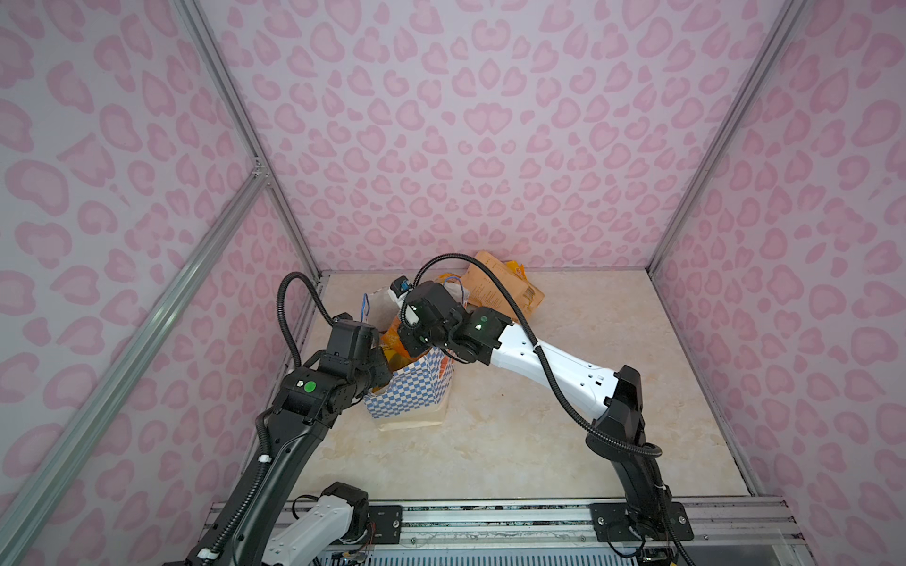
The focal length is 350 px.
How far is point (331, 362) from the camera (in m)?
0.53
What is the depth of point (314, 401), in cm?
45.8
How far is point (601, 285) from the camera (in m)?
1.21
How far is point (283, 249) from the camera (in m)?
1.07
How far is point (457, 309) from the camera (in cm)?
58.6
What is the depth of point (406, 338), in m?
0.67
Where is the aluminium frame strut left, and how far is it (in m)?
(235, 212), 0.805 m
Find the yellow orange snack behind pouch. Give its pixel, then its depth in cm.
(513, 264), 118.4 cm
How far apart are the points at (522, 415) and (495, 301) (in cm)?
33.8
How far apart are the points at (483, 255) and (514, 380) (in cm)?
40.1
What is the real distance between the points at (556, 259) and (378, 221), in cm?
61.7
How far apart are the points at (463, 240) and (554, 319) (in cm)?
38.9
